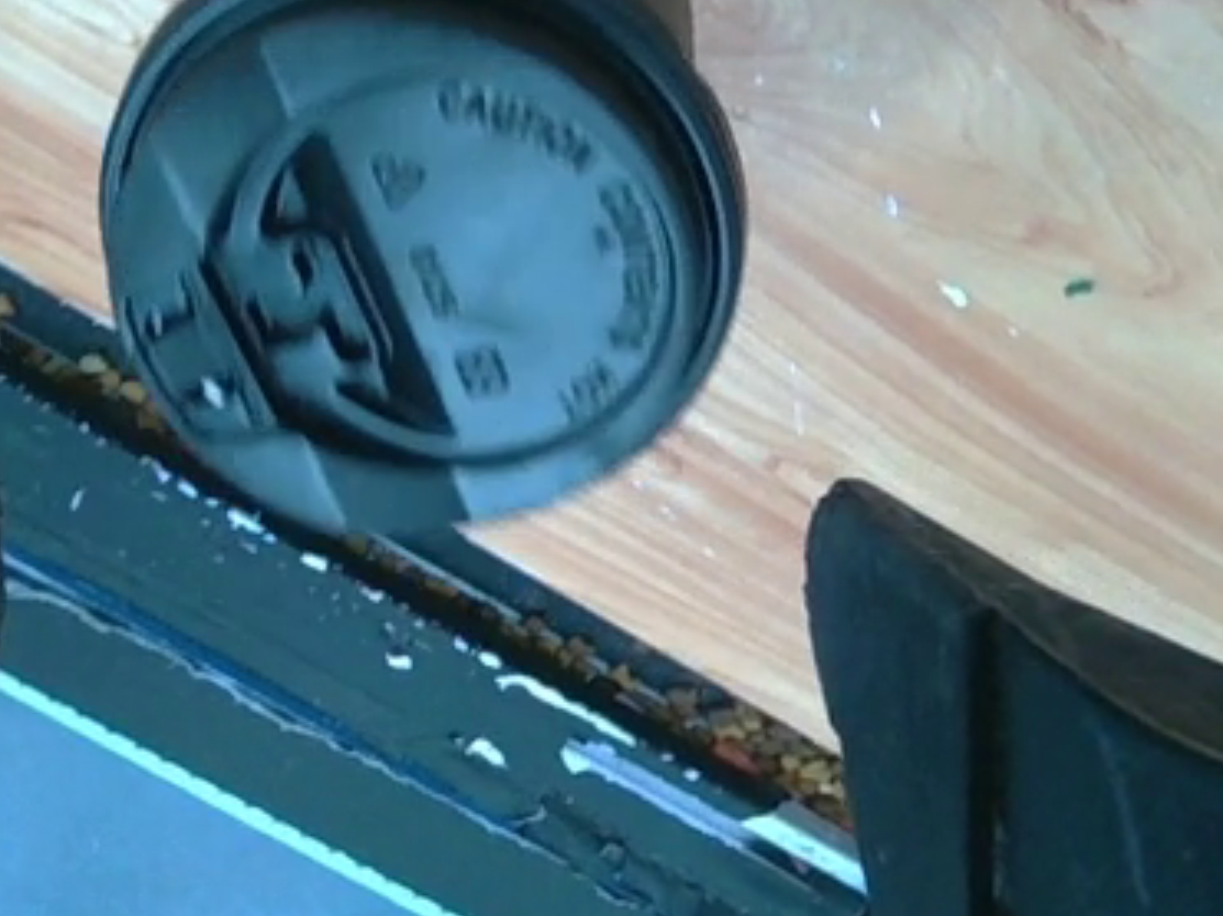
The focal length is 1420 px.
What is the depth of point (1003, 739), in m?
0.093
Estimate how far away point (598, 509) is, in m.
0.368
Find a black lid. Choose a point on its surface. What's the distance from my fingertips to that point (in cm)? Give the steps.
Where the fingertips would meet: at (400, 486), depth ≈ 14.9 cm
Black lid: at (417, 159), depth ≈ 17.7 cm
Forward = object depth - fingertip depth = 17.7 - 14.9 = 2.8 cm
Right of the fingertips ≈ 0.1 cm
Down from the fingertips ≈ -3.7 cm
Distance = √(forward² + right² + down²) = √(2.8² + 0.1² + (-3.7)²) = 4.6 cm
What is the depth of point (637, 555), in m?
0.374
